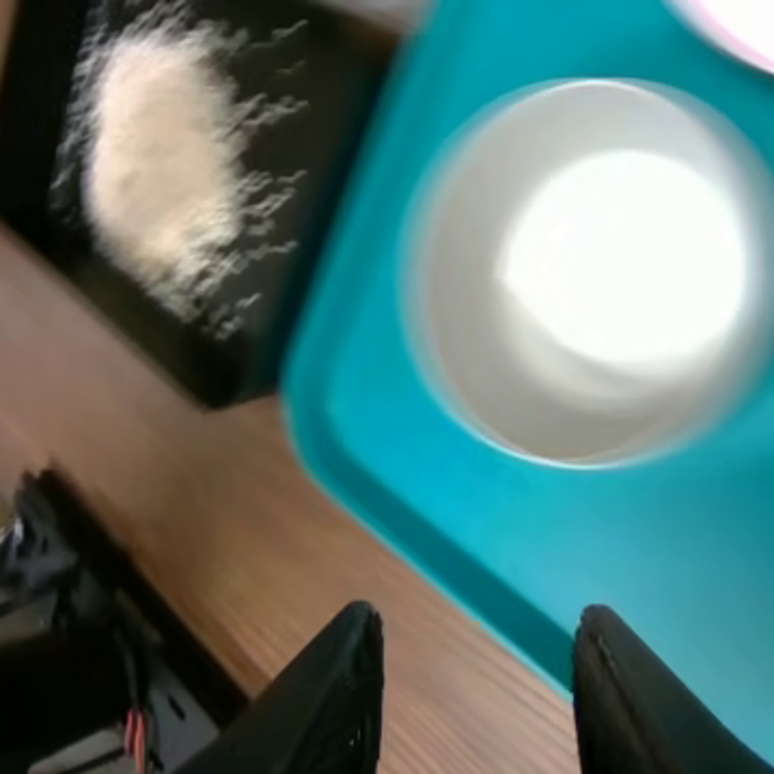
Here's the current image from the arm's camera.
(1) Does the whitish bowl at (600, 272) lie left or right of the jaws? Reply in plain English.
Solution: Confirmed: right.
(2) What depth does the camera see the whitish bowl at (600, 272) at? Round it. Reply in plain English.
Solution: I'd say 10 in.
